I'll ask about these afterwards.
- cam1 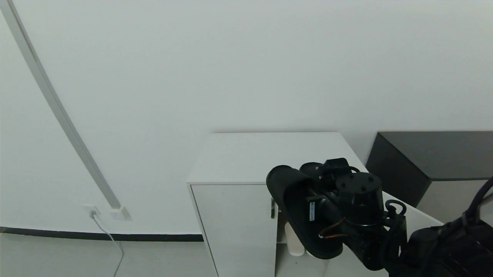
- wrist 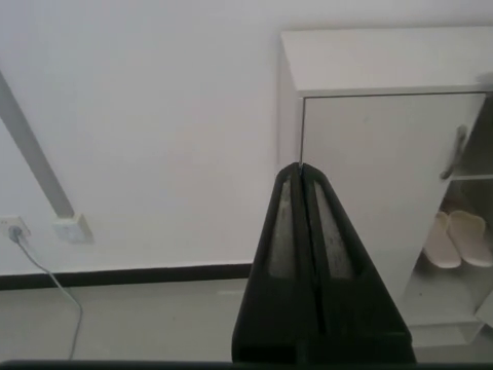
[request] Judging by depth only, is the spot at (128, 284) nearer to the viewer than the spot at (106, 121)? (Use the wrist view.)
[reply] no
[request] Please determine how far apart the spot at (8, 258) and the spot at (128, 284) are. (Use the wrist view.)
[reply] approx. 30.4 cm
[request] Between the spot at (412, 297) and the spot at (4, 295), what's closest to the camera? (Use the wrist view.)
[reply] the spot at (412, 297)
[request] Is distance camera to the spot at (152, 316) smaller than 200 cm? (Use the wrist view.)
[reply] yes
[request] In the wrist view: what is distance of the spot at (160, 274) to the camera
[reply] approx. 97.1 cm
